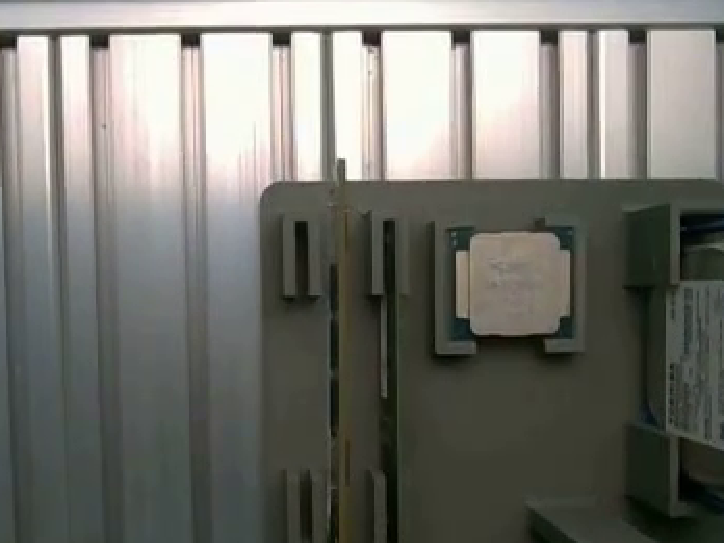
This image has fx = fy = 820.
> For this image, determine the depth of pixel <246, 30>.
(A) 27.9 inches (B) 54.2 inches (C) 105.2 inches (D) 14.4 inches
D
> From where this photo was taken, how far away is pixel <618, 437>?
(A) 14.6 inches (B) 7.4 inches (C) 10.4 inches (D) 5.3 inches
A
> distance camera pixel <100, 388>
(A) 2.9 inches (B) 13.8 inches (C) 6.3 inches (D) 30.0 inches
B
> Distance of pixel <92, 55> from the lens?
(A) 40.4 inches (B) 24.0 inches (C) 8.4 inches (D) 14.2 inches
D
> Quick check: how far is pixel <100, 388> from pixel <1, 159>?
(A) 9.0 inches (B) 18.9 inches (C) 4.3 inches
C
